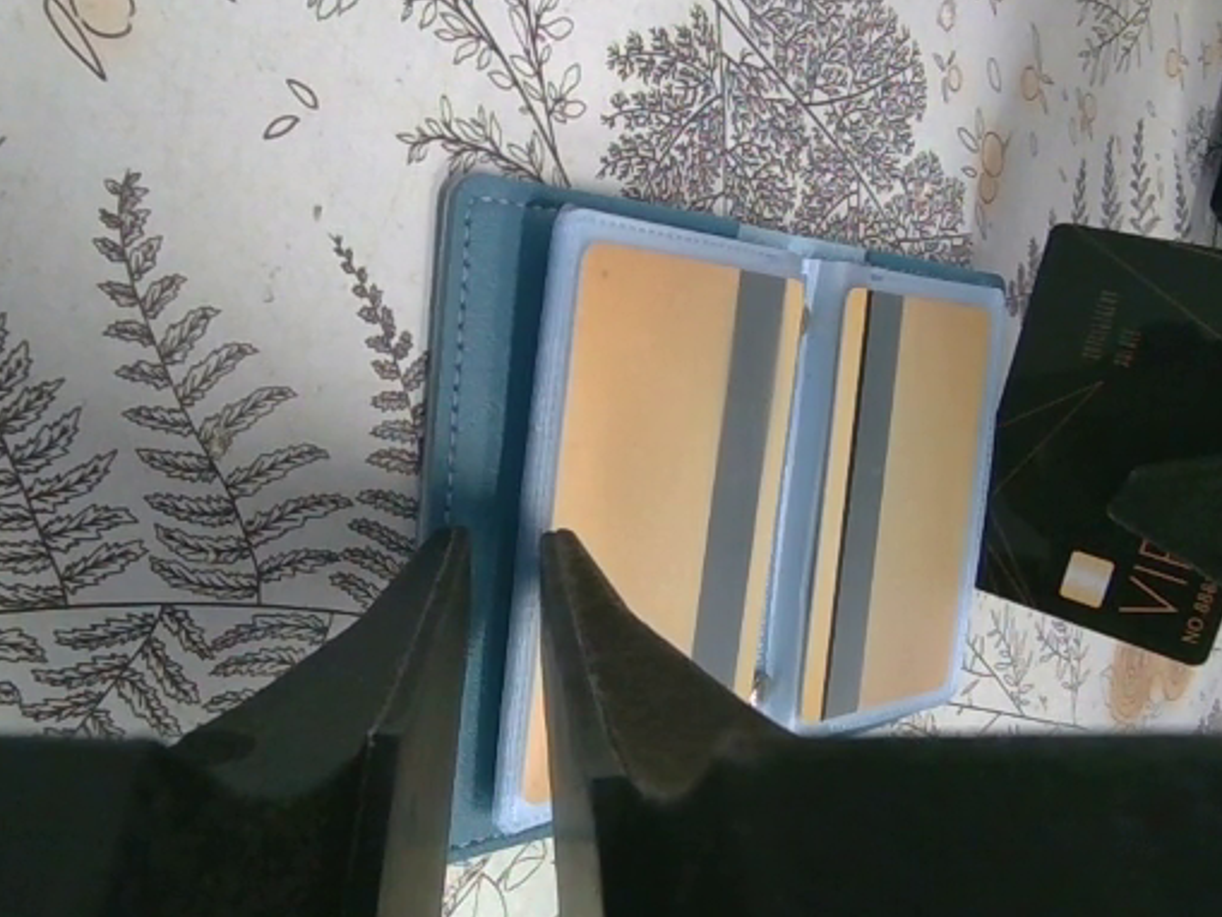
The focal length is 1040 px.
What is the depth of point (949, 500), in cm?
22.3
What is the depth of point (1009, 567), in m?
0.235
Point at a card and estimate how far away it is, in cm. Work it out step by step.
Pixel: (1177, 330)
Endpoints: (1077, 622), (1202, 248)
Apparent span = √((1202 − 1077)² + (622 − 248)²) = 394 px
Actual span ≈ 8.3 cm
Depth = focal length × actual span / apparent span = 1040 × 8.3 / 394 = 21.9 cm
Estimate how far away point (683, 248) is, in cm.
16.1
